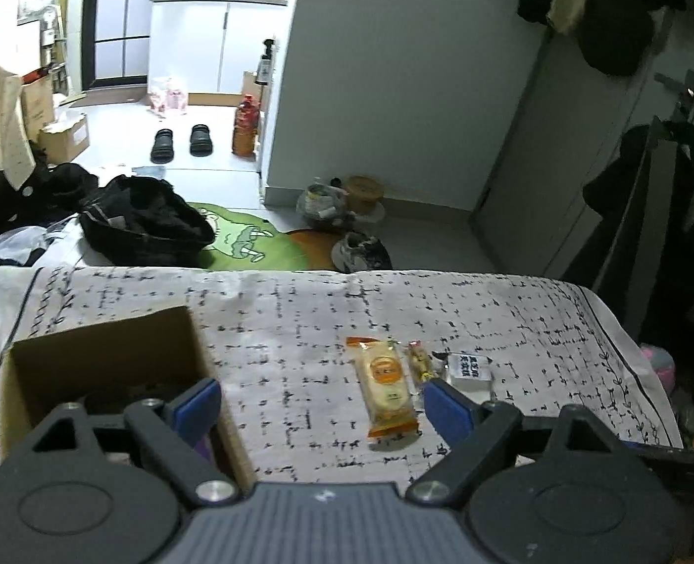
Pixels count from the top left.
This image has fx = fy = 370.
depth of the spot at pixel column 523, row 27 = 100 cm
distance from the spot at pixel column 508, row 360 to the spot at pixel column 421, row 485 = 38 cm
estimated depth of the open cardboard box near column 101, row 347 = 22 cm
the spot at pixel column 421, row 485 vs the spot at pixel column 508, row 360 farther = the spot at pixel column 508, row 360
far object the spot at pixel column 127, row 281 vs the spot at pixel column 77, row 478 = the spot at pixel column 127, row 281
